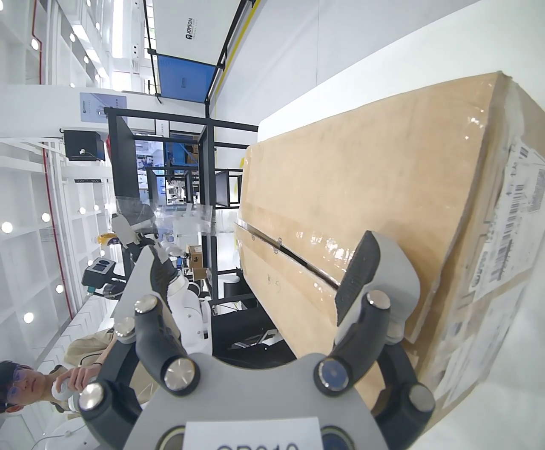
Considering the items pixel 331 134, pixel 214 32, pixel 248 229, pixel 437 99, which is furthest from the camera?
pixel 214 32

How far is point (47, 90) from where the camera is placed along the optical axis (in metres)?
2.938

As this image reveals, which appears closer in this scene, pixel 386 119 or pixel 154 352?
pixel 154 352

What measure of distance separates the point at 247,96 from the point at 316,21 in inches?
50.41

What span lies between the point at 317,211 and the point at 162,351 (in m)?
0.124

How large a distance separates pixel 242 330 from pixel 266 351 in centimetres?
14.4

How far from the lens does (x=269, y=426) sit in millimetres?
54

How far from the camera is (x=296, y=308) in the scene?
0.193 meters

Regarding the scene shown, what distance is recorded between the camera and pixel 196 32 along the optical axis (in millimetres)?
2572

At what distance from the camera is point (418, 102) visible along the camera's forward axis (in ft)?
0.288

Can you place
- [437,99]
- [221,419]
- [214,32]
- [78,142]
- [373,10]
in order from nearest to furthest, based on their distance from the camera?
1. [221,419]
2. [437,99]
3. [373,10]
4. [214,32]
5. [78,142]

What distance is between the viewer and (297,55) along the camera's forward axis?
1.474 metres

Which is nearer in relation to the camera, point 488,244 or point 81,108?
point 488,244

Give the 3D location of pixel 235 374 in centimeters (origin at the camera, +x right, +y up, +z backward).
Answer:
(-0.8, -4.4, -6.1)

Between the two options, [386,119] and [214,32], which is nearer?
[386,119]

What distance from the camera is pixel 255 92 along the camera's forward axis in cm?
216.9

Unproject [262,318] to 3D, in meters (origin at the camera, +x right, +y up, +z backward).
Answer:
(-0.006, -0.451, -1.013)

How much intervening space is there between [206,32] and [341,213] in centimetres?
363.9

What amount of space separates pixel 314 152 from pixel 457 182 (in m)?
0.096

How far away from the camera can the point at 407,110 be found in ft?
0.300

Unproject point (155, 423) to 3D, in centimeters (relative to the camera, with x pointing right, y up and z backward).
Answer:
(-3.0, -5.5, -5.6)

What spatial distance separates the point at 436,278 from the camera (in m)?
0.083

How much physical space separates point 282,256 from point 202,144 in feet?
3.383
